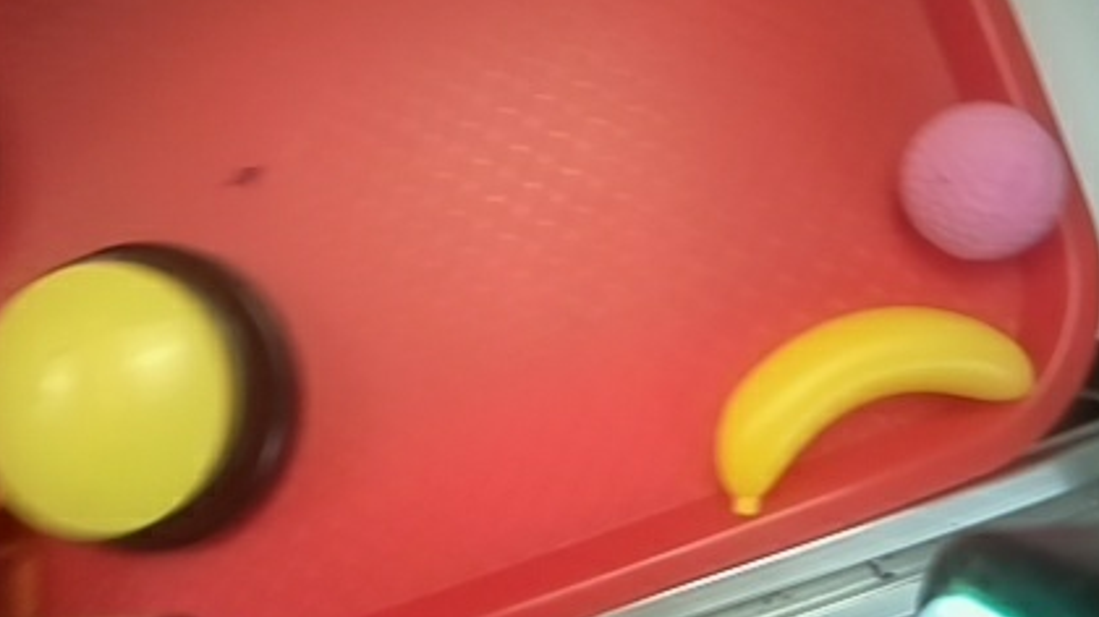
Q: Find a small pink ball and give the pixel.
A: (979, 181)
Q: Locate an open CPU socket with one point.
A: No open CPU socket in view
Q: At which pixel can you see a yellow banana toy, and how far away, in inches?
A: (867, 393), 9.0 in
